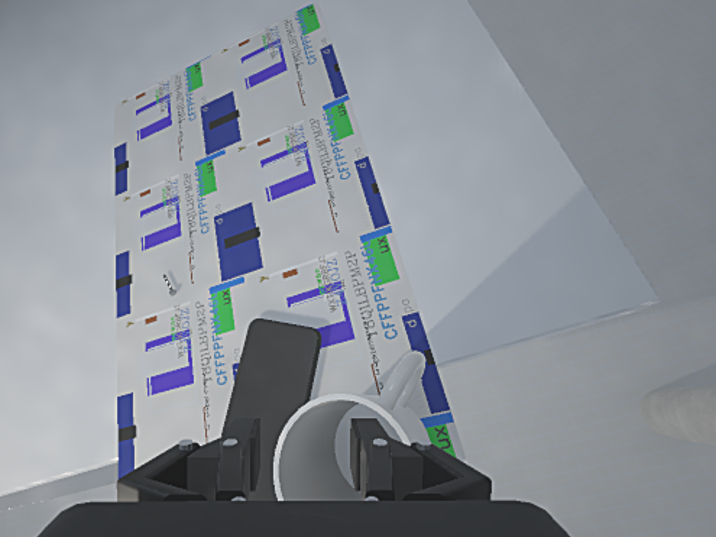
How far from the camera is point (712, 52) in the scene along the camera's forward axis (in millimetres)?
1016

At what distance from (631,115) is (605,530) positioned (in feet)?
2.97

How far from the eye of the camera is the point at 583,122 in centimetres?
103.0

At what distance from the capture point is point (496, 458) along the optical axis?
841mm

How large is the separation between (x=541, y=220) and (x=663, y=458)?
74.2 cm

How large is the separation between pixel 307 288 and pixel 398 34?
28.5cm

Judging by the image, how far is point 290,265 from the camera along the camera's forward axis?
1.168ft

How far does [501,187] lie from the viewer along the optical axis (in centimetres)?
33.6

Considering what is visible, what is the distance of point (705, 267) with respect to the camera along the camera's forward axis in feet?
2.88

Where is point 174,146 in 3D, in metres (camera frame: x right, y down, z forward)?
(-0.224, -0.147, 0.440)

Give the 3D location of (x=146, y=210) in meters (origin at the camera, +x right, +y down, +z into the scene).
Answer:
(-0.248, -0.067, 0.419)

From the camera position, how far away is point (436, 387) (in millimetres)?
297

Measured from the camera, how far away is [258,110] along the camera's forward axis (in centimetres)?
42.5
